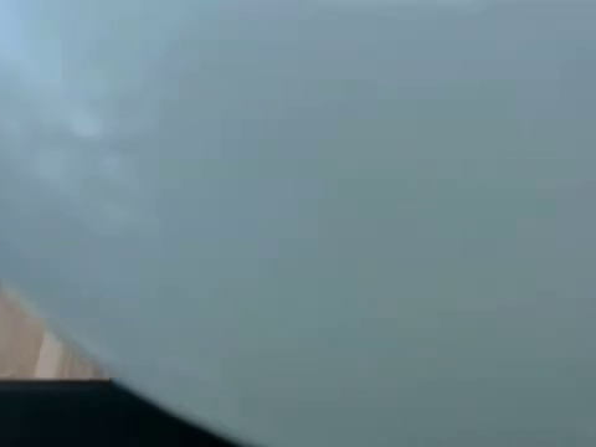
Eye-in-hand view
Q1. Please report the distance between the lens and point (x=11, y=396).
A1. 0.033 m.

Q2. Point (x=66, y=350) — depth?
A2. 0.327 m.

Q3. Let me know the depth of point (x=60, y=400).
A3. 0.033 m.

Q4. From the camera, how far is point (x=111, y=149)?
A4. 0.099 m.

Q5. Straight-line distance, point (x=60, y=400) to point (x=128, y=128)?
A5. 0.078 m.

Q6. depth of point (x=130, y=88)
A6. 0.097 m.

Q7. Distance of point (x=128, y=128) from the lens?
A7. 0.098 m.

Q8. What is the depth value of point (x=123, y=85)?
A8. 0.098 m.

